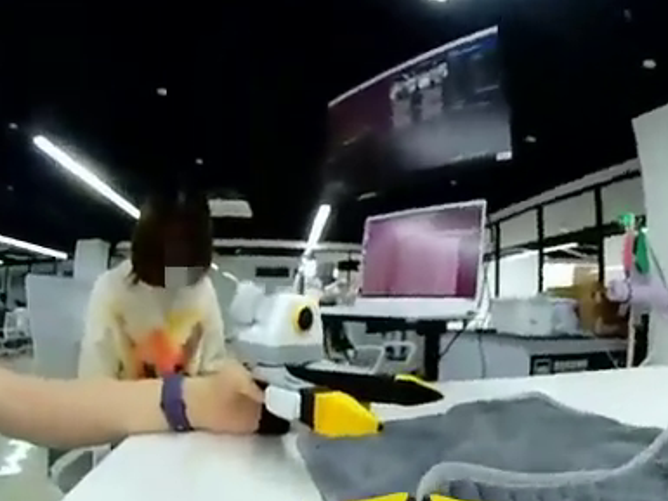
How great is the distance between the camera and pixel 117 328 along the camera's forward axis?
792 mm

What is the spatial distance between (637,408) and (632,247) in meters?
2.18

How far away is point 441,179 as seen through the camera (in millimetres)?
780

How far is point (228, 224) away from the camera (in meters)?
5.87

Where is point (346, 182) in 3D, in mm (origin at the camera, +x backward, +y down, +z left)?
(-1006, -187, -29)

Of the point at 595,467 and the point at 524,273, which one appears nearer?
the point at 595,467

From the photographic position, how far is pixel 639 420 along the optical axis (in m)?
0.29

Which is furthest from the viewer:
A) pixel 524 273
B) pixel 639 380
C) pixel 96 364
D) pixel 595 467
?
pixel 524 273

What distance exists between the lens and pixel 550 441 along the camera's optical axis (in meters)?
0.24

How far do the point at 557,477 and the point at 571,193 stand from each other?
4.45 m

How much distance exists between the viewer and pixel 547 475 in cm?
17.7

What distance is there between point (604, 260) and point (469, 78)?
3.46 meters

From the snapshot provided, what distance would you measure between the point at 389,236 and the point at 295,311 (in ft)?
2.10

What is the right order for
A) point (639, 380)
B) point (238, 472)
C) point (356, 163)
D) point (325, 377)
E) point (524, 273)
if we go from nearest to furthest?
point (238, 472) → point (325, 377) → point (639, 380) → point (356, 163) → point (524, 273)

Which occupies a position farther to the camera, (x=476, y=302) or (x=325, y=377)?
(x=476, y=302)

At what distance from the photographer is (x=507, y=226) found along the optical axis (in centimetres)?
498.9

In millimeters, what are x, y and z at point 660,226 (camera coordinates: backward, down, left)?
(-1884, -328, -2272)

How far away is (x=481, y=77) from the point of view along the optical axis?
0.70m

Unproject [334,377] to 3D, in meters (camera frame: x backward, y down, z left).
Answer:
(-0.314, 0.112, 0.002)

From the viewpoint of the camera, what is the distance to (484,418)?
32.3 centimetres

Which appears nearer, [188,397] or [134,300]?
[188,397]

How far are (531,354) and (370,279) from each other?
1542mm

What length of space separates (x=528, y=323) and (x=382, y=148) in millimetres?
1775
